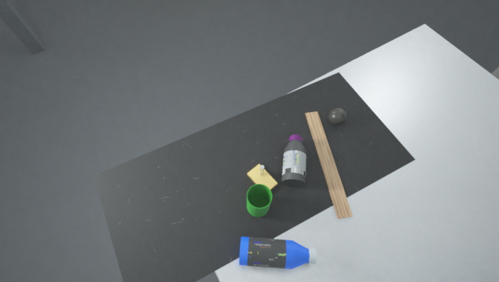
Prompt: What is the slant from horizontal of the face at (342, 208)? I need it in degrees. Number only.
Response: 0

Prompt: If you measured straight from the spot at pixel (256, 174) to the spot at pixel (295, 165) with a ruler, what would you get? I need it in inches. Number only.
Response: 4

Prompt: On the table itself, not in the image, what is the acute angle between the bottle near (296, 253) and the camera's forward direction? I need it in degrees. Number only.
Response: 88

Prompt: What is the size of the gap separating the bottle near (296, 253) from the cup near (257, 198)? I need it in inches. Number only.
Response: 2

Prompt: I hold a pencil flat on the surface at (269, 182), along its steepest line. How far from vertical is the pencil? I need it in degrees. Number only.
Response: 90

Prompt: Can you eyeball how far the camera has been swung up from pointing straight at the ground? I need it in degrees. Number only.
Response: 28

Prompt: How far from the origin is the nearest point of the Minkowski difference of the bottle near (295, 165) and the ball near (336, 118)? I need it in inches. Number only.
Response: 4

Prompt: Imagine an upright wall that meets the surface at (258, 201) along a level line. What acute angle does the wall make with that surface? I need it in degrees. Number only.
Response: 90

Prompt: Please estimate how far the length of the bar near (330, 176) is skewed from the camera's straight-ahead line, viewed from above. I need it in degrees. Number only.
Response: 11

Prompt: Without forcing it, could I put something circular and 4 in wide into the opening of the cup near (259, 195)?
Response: No

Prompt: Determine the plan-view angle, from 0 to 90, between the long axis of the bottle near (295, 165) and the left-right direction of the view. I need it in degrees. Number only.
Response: 83

